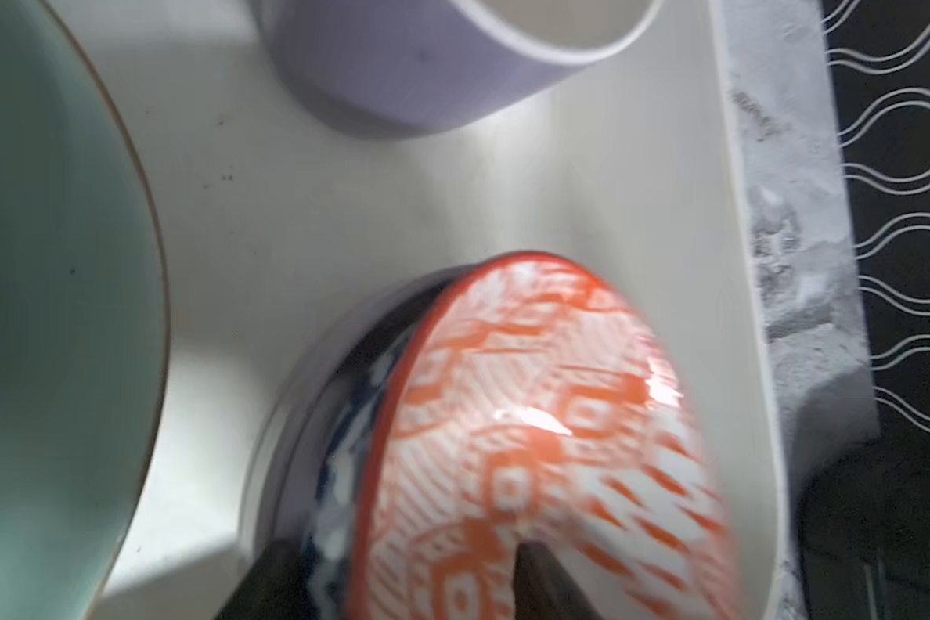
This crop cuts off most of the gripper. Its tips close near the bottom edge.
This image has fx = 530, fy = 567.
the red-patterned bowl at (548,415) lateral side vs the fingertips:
Right
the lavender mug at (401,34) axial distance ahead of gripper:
2.5 in
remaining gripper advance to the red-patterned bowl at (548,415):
2.0 in
